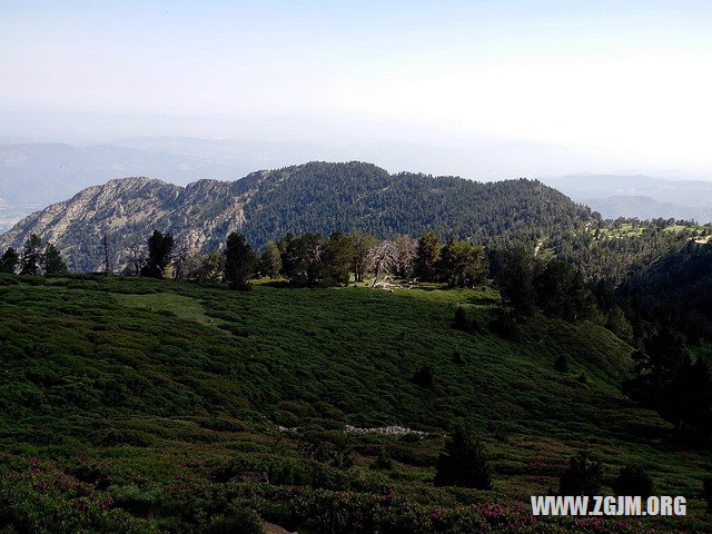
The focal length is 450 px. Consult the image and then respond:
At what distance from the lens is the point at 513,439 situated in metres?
37.5

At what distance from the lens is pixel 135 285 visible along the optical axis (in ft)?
257

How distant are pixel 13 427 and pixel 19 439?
7.84ft

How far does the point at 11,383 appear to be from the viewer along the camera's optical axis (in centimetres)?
2747

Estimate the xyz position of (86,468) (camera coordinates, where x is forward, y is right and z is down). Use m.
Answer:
(16.75, -10.13, 7.58)

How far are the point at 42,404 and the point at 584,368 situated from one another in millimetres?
78743

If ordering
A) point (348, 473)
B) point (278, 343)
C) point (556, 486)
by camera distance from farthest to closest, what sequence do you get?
point (278, 343) > point (556, 486) > point (348, 473)

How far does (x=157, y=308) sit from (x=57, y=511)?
52328 millimetres

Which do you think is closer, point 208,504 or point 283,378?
point 208,504

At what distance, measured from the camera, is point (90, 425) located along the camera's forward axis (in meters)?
24.4

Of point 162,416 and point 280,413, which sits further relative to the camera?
point 280,413

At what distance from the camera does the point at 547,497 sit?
1998 cm

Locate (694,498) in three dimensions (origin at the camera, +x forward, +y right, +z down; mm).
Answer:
(25156, 19106, 13082)

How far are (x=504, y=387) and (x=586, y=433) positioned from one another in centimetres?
1109

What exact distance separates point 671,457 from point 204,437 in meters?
39.2

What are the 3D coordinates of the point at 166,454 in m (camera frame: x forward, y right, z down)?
(20.91, -8.89, 8.79)

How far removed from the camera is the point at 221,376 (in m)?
39.6

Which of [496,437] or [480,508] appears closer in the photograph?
[480,508]

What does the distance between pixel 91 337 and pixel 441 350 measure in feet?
140

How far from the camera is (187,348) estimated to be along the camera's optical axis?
4366 centimetres

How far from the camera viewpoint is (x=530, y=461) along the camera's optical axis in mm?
30031

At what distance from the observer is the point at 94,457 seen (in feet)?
62.2

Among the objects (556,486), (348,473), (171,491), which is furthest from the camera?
(556,486)
